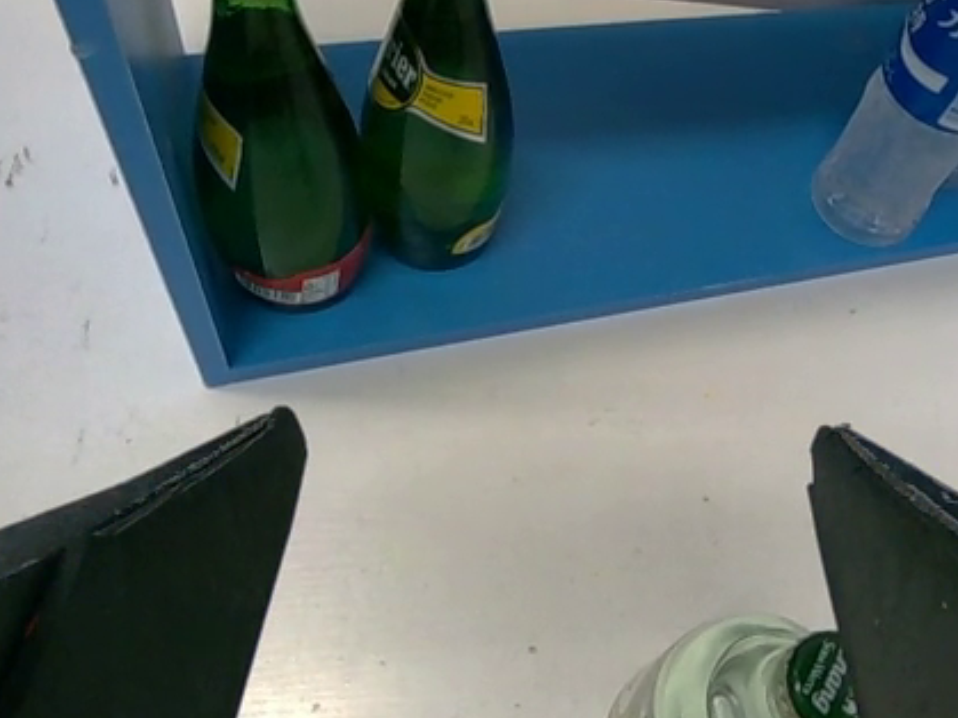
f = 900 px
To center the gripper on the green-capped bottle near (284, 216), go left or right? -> left
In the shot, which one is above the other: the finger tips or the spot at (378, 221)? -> the spot at (378, 221)
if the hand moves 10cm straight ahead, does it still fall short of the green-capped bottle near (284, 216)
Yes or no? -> yes
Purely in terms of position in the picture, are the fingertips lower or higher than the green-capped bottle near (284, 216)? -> lower
